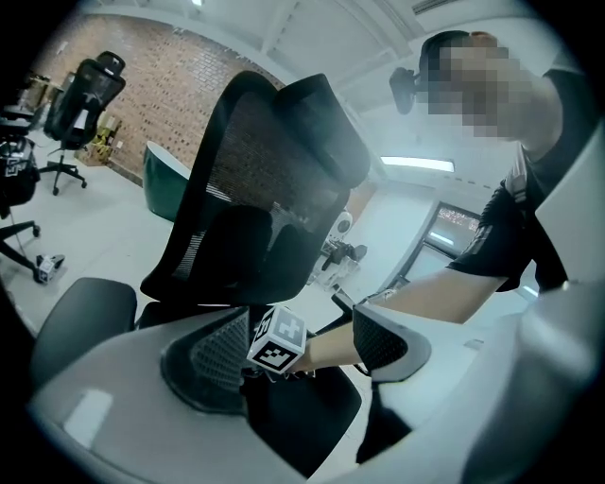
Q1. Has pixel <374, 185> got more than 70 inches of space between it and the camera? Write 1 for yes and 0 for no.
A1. 1

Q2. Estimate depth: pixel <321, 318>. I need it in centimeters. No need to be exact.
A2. Close to 167 centimeters.

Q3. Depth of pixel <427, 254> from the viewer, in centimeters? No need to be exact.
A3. Its depth is about 210 centimeters.

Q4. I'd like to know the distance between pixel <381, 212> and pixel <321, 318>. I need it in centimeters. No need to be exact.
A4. About 242 centimeters, straight-line.

